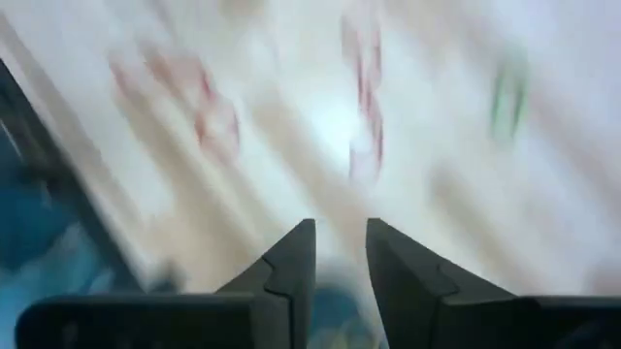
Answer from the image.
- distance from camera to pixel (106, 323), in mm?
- around 37 mm
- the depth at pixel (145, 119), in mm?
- around 271 mm
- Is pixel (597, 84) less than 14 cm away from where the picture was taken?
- no
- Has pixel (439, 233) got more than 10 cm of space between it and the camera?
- yes
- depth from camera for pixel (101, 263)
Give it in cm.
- around 24.9 cm
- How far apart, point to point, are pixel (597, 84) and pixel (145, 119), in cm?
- around 43.4 cm
